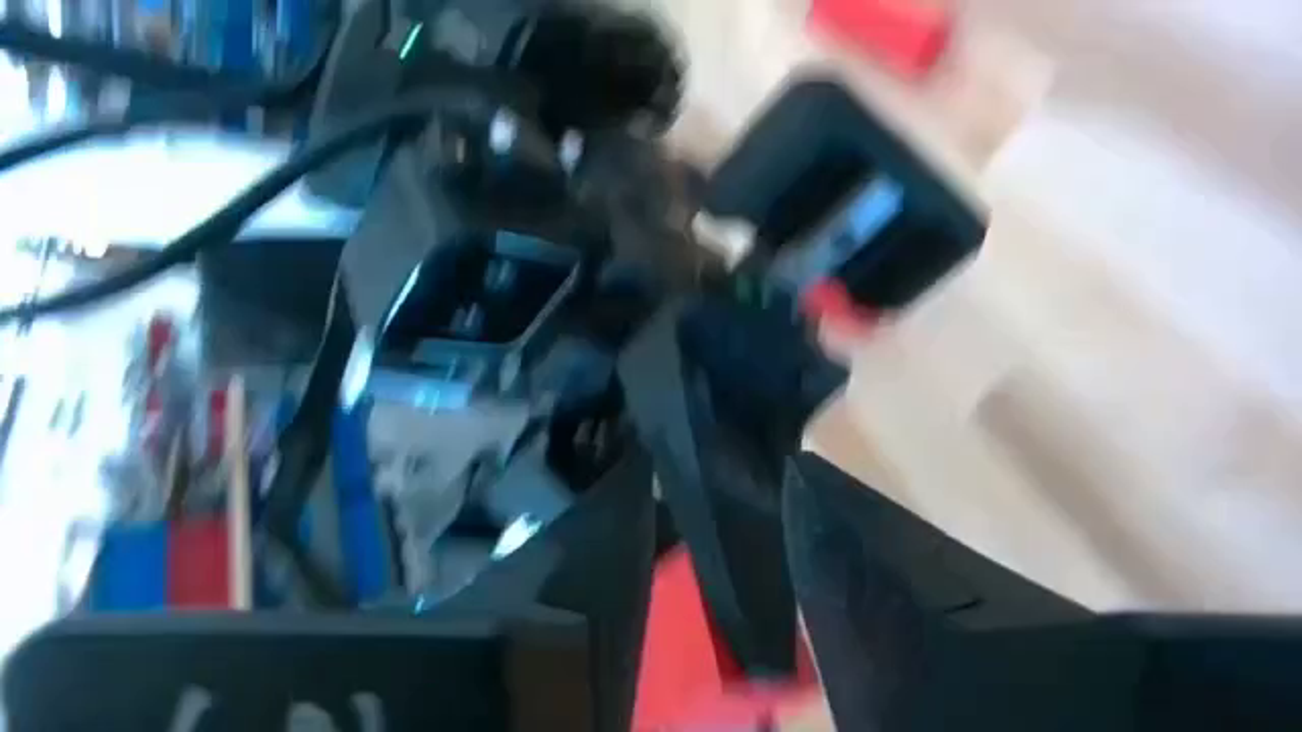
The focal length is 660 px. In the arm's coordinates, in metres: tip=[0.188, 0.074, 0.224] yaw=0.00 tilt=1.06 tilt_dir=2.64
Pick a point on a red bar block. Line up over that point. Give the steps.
Red bar block: at (902, 33)
Going straight down, the gripper lands at: (1233, 449)
Error right in the picture ≈ -0.117 m
Error up in the picture ≈ 0.207 m
Picture right, in the arm's axes = (cos(yaw), sin(yaw)) = (cos(0.00), sin(0.00)) = (1.000, 0.000)
Picture up, in the arm's axes = (-sin(yaw), cos(yaw)) = (0.000, 1.000)
Move = error right × picture right + error up × picture up = -0.117 × (1.000, 0.000) + 0.207 × (0.000, 1.000) = (-0.117, 0.207) m
Target = tip + move = (0.188, 0.074) + (-0.117, 0.207) = (0.071, 0.281) m
Distance to move = √((-0.117)² + 0.207²) = 0.238 m
Already lined up (within 0.02 m)? 0.238 ≥ 0.02, so no
